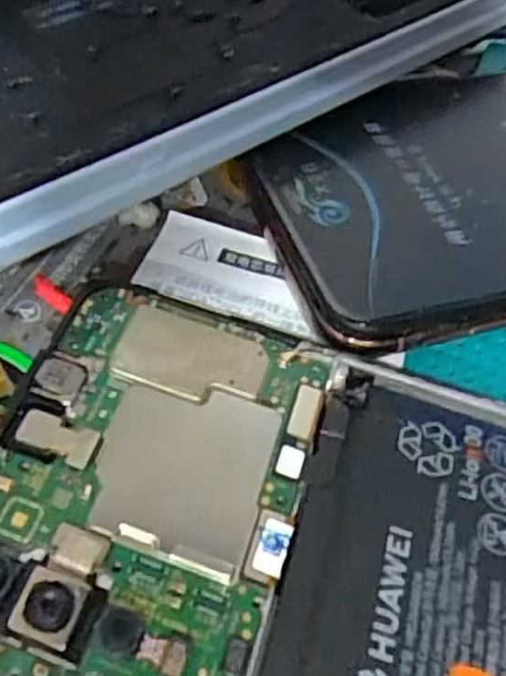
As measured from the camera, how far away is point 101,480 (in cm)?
11.3

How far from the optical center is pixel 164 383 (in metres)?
0.126

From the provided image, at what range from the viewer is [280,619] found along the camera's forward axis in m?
0.106

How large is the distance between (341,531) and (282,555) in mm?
10

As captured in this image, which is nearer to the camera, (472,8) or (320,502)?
(320,502)

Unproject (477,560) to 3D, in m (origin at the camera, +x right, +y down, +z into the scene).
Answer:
(0.034, 0.034, 0.113)

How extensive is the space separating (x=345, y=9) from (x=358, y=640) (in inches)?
6.00

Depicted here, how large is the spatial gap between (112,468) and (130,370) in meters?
0.019

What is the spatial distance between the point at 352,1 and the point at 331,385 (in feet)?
0.376

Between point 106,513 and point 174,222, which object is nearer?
point 106,513

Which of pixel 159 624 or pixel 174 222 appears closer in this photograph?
pixel 159 624

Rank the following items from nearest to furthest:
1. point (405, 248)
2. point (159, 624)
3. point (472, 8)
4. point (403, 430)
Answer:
1. point (159, 624)
2. point (403, 430)
3. point (405, 248)
4. point (472, 8)

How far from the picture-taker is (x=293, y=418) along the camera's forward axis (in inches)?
4.95

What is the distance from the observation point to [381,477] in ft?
0.394

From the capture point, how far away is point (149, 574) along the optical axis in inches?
4.22

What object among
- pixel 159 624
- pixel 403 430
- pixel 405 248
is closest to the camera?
pixel 159 624

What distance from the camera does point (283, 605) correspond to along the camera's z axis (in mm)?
107

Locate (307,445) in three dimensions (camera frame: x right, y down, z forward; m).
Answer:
(0.009, 0.018, 0.123)

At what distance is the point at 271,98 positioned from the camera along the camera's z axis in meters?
0.152

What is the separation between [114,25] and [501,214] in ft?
0.334

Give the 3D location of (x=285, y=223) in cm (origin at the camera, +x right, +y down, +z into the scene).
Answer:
(0.7, -2.4, 14.9)

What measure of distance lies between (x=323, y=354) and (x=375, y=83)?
0.262ft

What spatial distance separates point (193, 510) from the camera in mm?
113
